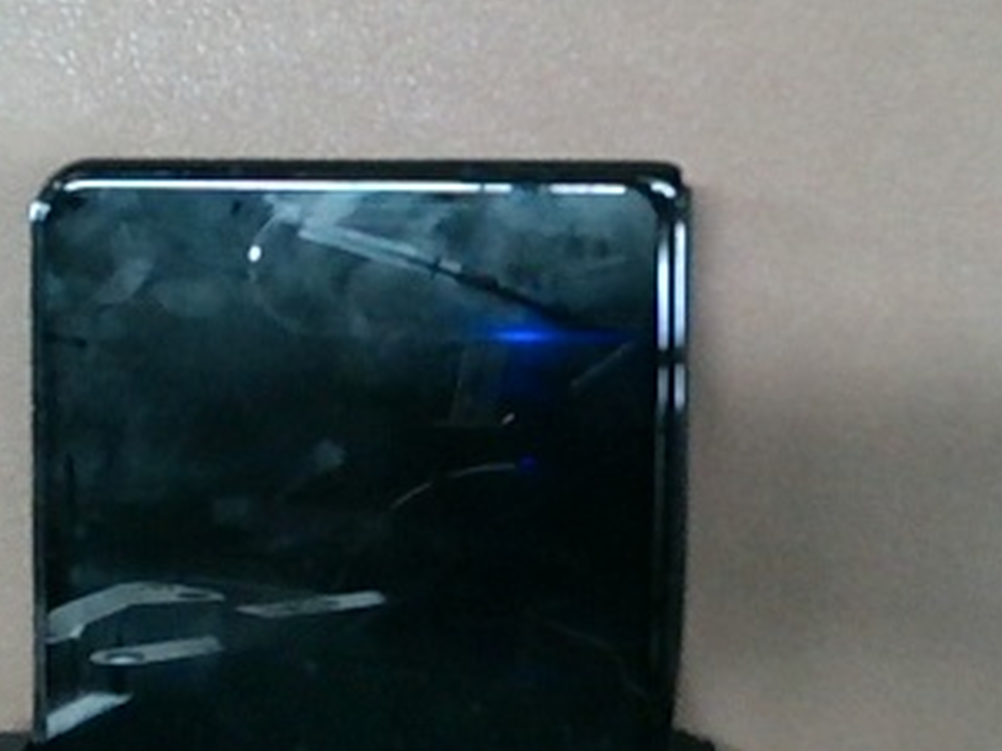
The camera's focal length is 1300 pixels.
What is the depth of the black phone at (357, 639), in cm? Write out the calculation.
Real size: about 7.1 cm
Endpoints: (38, 639), (676, 639)
Size in pixels = 676 - 38 = 638 px
Depth = focal length * real size / size in pixels = 1300 * 7.1 / 638 = 14.5 cm
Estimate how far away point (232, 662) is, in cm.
14.3
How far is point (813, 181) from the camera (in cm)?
14.6
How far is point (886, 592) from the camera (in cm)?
14.8
